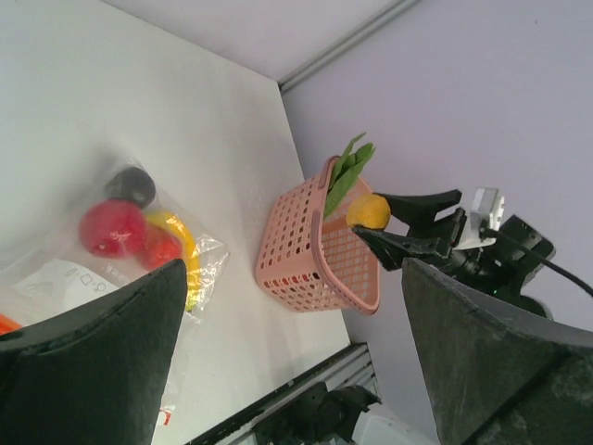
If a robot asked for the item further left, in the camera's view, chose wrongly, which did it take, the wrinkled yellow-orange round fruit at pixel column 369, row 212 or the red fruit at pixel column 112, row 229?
The wrinkled yellow-orange round fruit.
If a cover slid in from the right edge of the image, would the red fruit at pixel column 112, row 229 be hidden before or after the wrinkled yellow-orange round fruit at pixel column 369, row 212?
After.
